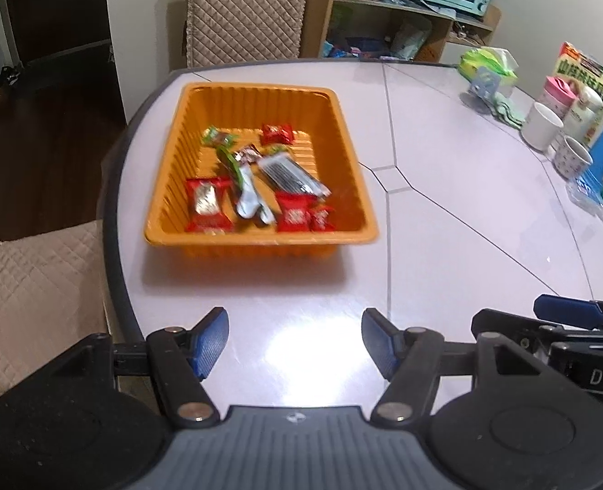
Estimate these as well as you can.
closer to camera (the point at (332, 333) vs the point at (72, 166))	the point at (332, 333)
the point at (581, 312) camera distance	0.171 meters
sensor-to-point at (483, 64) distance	0.695 meters
